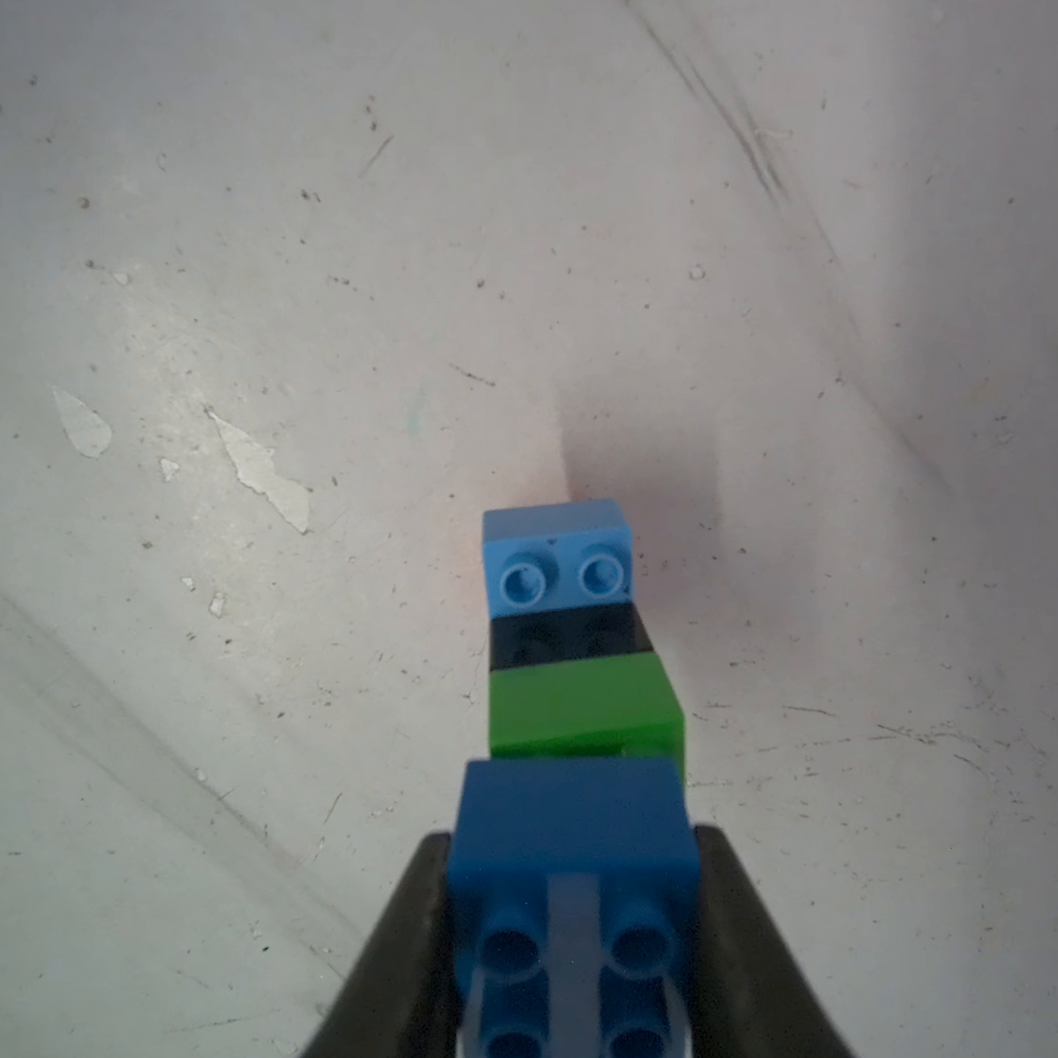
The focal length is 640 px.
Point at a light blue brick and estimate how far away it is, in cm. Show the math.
Pixel: (555, 551)
Edge pixels: (483, 565), (632, 548)
Size in the image = sqrt((632 - 483)^2 + (565 - 548)^2) = 150 px
True size ≈ 3.1 cm
Depth = focal length * true size / size in the image = 640 * 3.1 / 150 = 13.2 cm
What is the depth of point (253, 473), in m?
0.177
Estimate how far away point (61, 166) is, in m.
0.151
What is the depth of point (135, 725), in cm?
19.5
